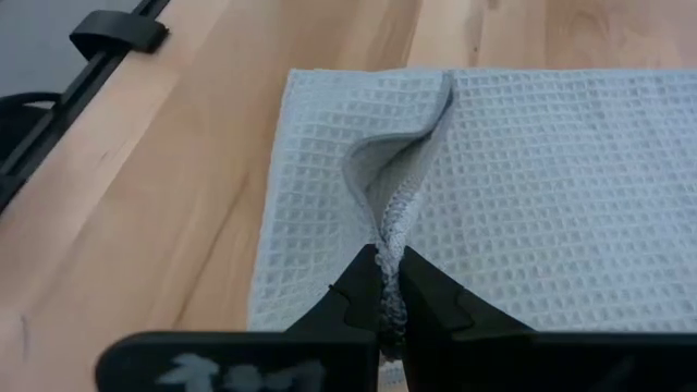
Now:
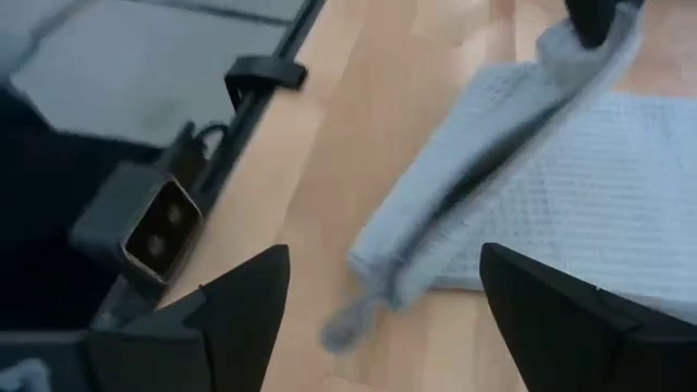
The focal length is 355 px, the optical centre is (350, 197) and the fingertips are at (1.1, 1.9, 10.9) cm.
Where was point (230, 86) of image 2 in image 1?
[77, 43]
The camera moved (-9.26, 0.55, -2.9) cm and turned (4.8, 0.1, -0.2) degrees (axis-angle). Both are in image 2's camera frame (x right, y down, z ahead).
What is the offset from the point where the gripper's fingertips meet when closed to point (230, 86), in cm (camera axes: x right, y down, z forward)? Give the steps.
In image 1: (77, 43)
Lens distortion: small
Corrected for the turn = (77, 43) rotated by (-4.8, -0.1, 0.2) degrees = (85, 76)
Disparity in x = 85 - 230 = -145 px
Pixels from centre = 85 - 350 = -265 px
Depth = (focal length × move right - pixels from centre × move ahead) / disparity = (355 × (-9.26) - (-265) × (-2.9)) / (-145) = (-3287.3 - 768.5) / (-145) = -4055.8 / (-145) = 28.0 cm
Right of the camera = (x - centre x) × depth / focal length = (230 - 350) × 28.0 / 355 = -9.5 cm
Down from the camera = (y - centre y) × depth / focal length = (86 - 197) × 28.0 / 355 = -8.8 cm
From the fingertips = (right, down, depth) - fingertips = (-9.5, -8.8, 28.0) - (1.1, 1.9, 10.9) = (-10.6, -10.7, 17.1) cm
Is that point where the fingertips would close? no
